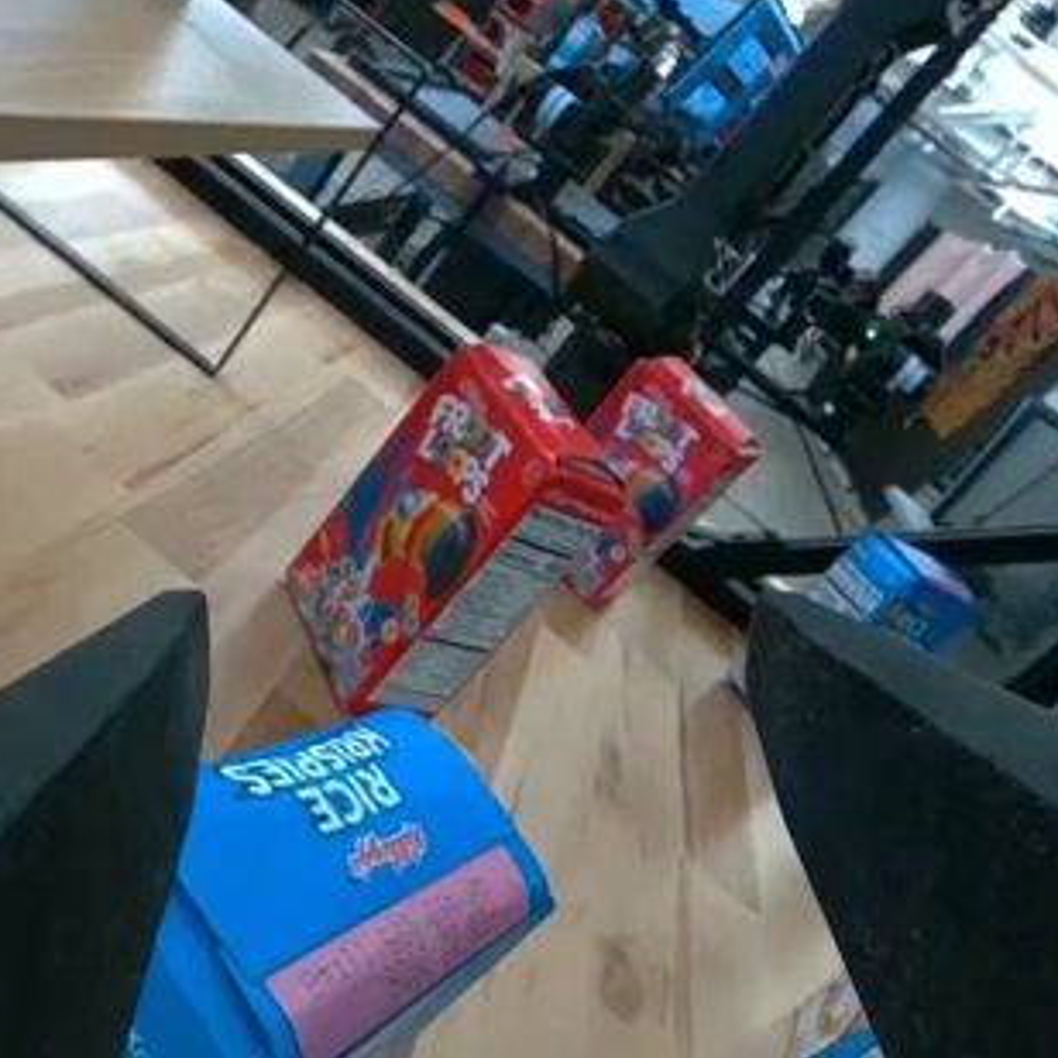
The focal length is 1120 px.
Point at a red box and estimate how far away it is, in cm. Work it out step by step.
Pixel: (479, 506)
Edges: (323, 665), (564, 406)
Size in the image = sqrt((564 - 323)^2 + (665 - 406)^2) = 354 px
Real size: about 12.9 cm
Depth = focal length * real size / size in the image = 1120 * 12.9 / 354 = 40.8 cm
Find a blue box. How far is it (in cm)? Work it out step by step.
Pixel: (884, 582)
Edges: (835, 561), (970, 621)
Size in the image = sqrt((970 - 835)^2 + (621 - 561)^2) = 148 px
Real size: about 8.7 cm
Depth = focal length * real size / size in the image = 1120 * 8.7 / 148 = 65.8 cm
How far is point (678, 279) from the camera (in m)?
0.681
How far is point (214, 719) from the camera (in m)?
0.353
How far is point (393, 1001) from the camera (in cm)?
13.5
